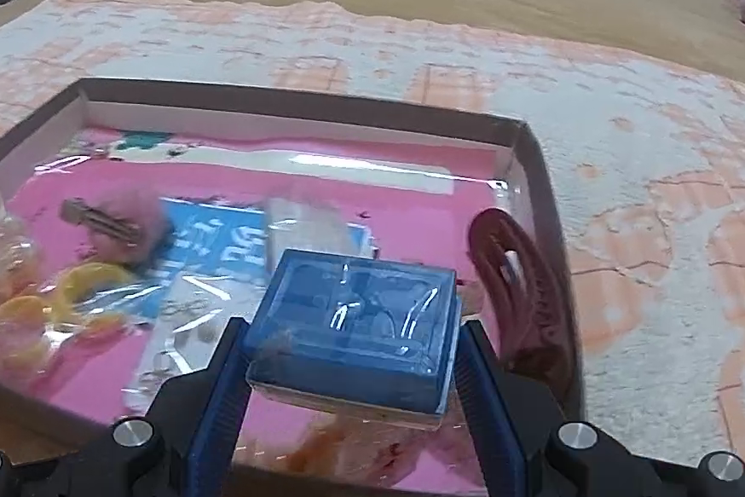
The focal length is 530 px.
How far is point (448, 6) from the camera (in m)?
0.64
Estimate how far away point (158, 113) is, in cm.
32.8
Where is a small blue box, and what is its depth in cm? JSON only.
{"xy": [343, 334], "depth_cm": 10.1}
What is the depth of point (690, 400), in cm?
17.3
